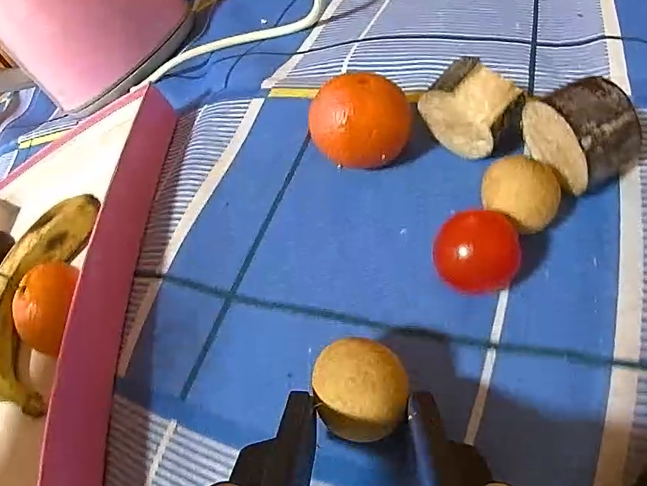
Query: To drag a selection box from the center of the small tan fruit seen at 361,387 to the center of the red tomato seen at 475,249 in top-origin pixel coordinates, would the y displacement be positive or negative?
Result: Negative
Query: Tallying items from right to left across the image, does the red tomato seen at 475,249 get tallied before the small tan fruit seen at 361,387?
Result: Yes
Query: Cutting the photo along a vertical line between the small tan fruit seen at 361,387 and the red tomato seen at 475,249, which half, right or left, would the red tomato seen at 475,249 end up in?
Result: Right
